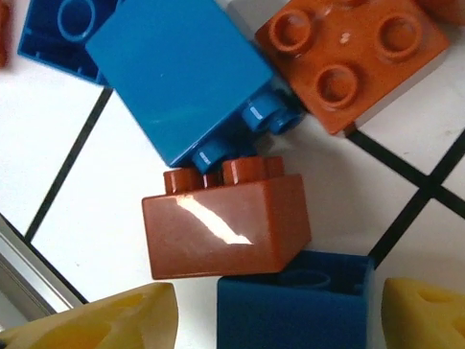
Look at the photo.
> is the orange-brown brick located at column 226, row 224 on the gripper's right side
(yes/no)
no
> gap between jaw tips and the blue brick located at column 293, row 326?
1.7 cm
